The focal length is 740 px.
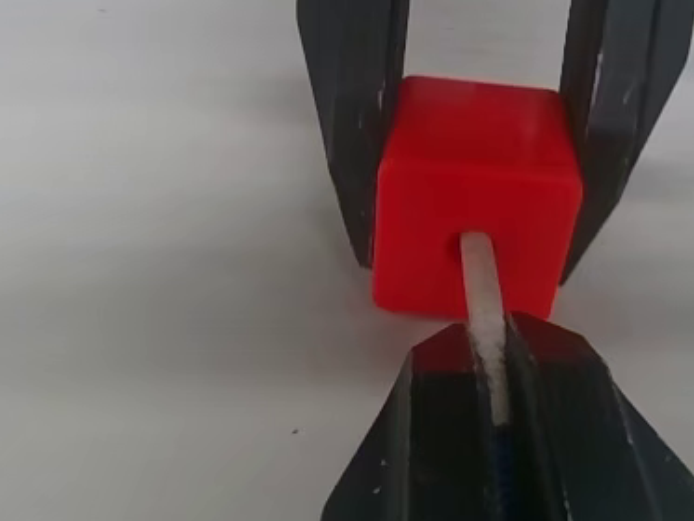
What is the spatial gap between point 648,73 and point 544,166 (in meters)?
0.02

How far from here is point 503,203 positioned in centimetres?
10.1

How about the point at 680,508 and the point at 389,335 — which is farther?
the point at 389,335

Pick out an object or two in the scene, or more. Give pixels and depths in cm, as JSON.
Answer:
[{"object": "red block", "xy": [475, 194], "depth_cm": 10.1}]

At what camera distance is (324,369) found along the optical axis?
10.9cm

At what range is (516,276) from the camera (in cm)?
10.6

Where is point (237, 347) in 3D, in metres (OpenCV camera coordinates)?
(-0.016, 0.013, 0.112)

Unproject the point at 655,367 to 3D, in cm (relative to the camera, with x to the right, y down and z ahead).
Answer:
(4.7, 1.6, 10.8)

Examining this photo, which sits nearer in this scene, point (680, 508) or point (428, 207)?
point (680, 508)

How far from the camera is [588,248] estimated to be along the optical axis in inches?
4.50

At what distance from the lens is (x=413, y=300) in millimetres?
111

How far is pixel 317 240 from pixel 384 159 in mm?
30

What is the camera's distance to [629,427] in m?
0.07

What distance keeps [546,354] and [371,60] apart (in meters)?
0.05

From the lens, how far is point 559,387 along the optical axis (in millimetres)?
71

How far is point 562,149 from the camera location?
0.10 metres

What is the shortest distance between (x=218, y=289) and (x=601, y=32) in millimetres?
70
